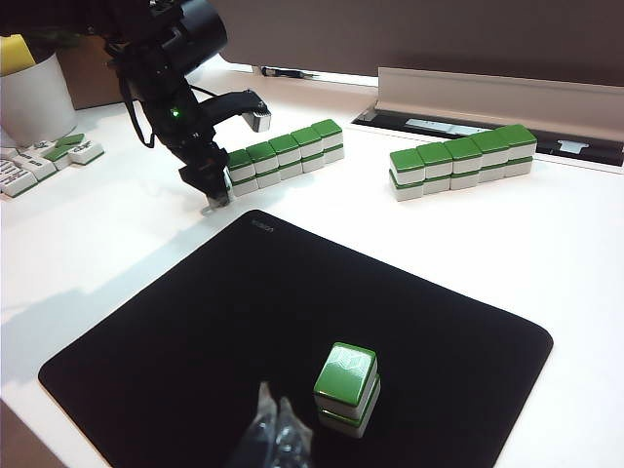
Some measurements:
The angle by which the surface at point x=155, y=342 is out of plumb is 89°.
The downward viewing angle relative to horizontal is 39°.
